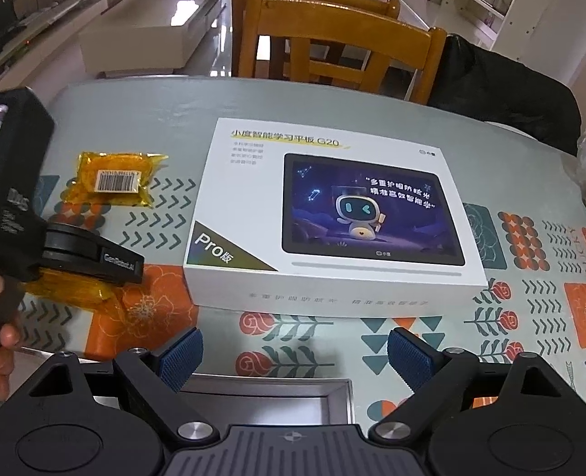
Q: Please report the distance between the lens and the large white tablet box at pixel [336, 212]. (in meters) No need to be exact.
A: About 0.28 m.
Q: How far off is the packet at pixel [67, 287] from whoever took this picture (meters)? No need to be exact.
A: About 0.21 m.
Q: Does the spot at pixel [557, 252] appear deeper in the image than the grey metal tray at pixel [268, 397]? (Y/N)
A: Y.
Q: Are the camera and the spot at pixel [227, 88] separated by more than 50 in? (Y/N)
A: N.
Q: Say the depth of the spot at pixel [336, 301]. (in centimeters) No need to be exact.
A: About 27 cm.
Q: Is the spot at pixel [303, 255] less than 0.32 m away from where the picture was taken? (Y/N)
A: Y.
